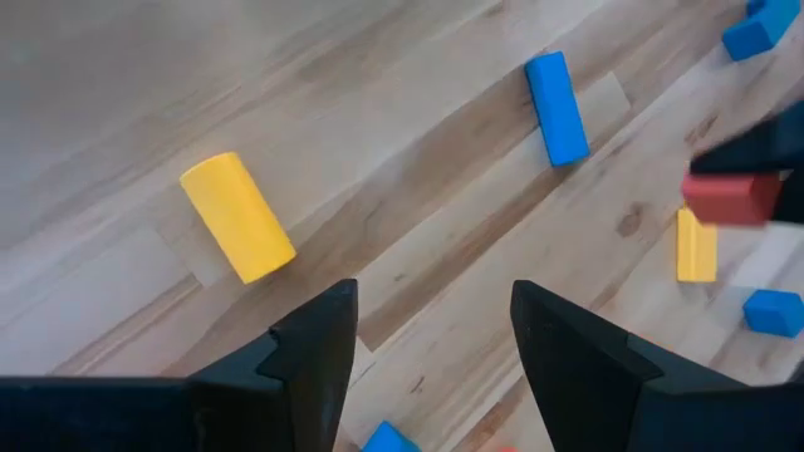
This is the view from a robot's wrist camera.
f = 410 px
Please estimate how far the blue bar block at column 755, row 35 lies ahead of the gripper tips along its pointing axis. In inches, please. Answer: Close to 11.4 in.
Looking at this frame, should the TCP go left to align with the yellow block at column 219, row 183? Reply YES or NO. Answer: YES
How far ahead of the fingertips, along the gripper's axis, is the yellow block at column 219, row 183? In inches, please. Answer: Something like 3.6 in.
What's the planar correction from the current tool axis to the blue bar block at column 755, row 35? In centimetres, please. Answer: In the end effector's frame, pointing the fingers straight at the blue bar block at column 755, row 35 calls for a shift of 29.3 cm to the right and 9.4 cm up.
